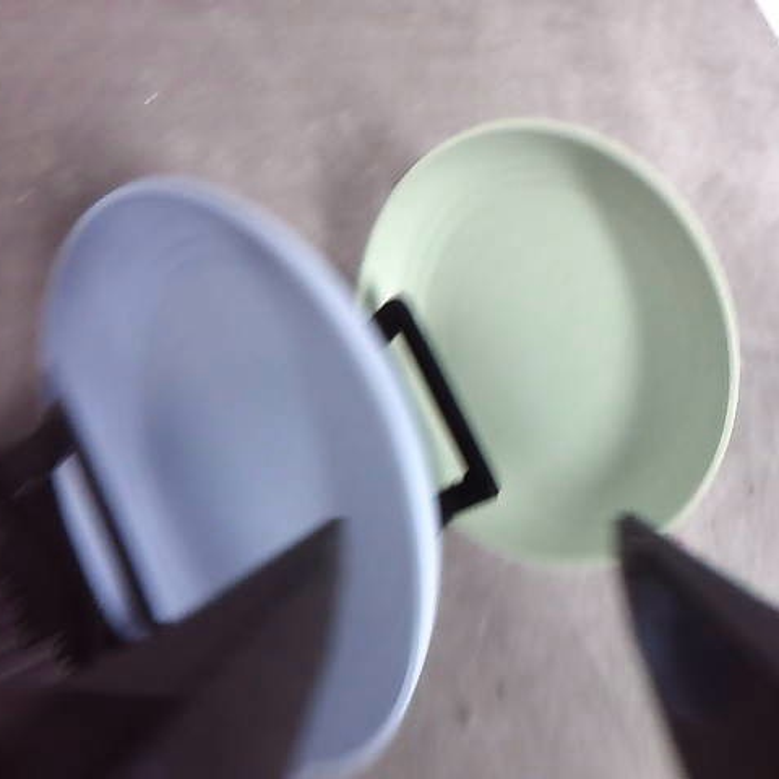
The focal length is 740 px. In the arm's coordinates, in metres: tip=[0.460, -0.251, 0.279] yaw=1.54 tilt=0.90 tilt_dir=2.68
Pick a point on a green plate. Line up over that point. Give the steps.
Green plate: at (563, 284)
Spot straight below the gripper: (216, 675)
Offset right in the picture ~ 0.107 m
Offset up in the picture ~ 0.159 m
Picture right, in the arm's axes = (cos(yaw), sin(yaw)) = (cos(1.54), sin(1.54)) = (0.031, 1.000)
Picture up, in the arm's axes = (-sin(yaw), cos(yaw)) = (-1.000, 0.031)
Move = offset right * picture right + offset up * picture up = 0.107 * (0.031, 1.000) + 0.159 * (-1.000, 0.031) = (-0.156, 0.112) m
Goal = tip + move = (0.460, -0.251) + (-0.156, 0.112) = (0.304, -0.139) m
Distance to move = sqrt((-0.156)**2 + 0.112**2) = 0.192 m
Lined up already (within 0.02 m)? 0.192 >= 0.02, so no
